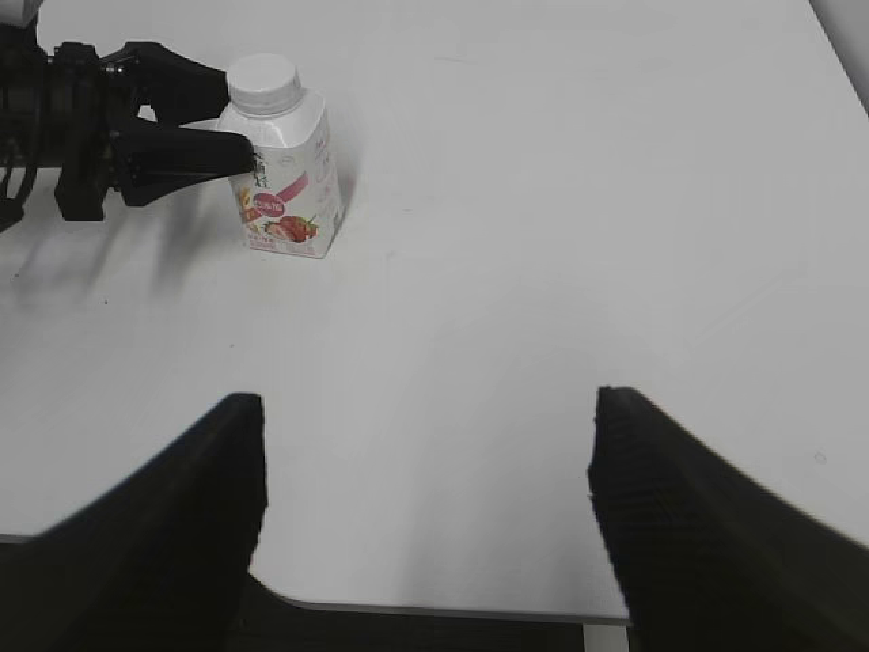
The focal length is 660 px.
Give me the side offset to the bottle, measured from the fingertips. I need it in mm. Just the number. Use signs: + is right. -76
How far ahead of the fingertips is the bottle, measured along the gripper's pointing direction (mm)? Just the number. 281
